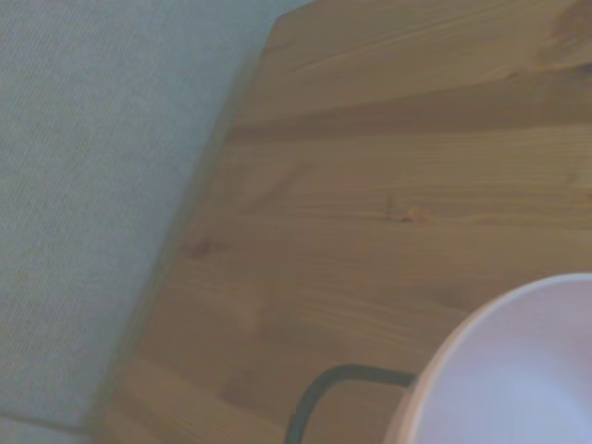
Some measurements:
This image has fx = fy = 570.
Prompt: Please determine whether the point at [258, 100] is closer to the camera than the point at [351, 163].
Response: no

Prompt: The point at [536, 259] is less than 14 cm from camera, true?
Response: no

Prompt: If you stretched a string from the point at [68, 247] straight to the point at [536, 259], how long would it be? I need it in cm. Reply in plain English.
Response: The distance from the point at [68, 247] to the point at [536, 259] is 44.7 cm.

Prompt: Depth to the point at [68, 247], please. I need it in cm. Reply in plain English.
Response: The image puts the point at [68, 247] at a depth of 56.5 cm.

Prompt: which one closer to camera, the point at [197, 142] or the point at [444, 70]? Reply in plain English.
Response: Depth-wise, of the point at [197, 142] and the point at [444, 70], the nearer is the point at [444, 70].

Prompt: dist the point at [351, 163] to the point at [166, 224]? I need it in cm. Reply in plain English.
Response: The point at [166, 224] lies at a distance from the point at [351, 163] of about 29.3 cm.

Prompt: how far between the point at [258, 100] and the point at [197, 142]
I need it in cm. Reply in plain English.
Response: The actual distance between the point at [258, 100] and the point at [197, 142] is close to 12.9 cm.

